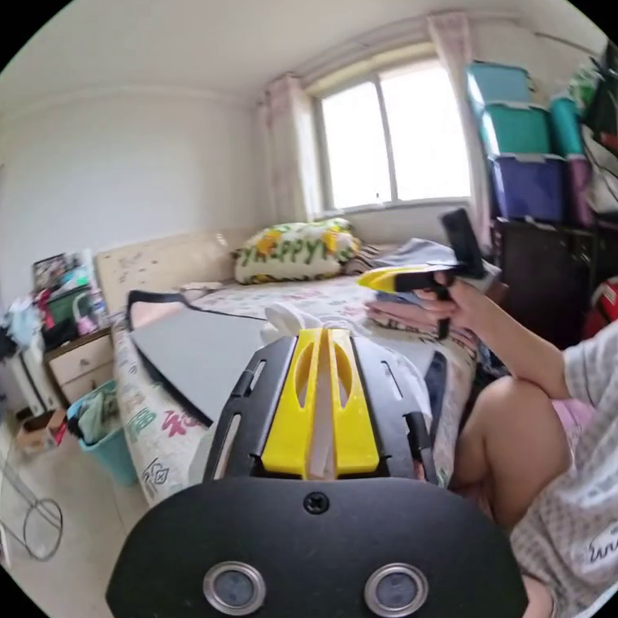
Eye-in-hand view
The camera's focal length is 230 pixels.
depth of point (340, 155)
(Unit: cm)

223.6

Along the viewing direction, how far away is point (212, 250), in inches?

93.5

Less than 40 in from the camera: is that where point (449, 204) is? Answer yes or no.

no

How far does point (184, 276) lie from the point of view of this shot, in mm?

2132

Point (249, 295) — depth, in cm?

164.9

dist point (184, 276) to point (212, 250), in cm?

43.9

